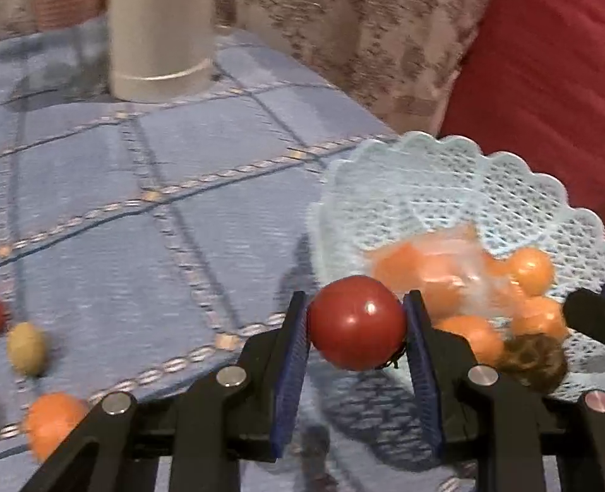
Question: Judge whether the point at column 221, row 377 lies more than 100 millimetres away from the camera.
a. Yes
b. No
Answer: b. No

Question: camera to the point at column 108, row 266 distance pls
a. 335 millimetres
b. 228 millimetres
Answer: b. 228 millimetres

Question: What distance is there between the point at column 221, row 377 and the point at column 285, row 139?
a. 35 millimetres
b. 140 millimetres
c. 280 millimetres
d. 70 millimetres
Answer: c. 280 millimetres

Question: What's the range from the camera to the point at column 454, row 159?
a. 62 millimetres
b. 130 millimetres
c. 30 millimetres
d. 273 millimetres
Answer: d. 273 millimetres

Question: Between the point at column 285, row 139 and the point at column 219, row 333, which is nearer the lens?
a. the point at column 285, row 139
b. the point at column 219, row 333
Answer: b. the point at column 219, row 333

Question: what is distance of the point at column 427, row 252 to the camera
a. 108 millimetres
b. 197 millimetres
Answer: b. 197 millimetres

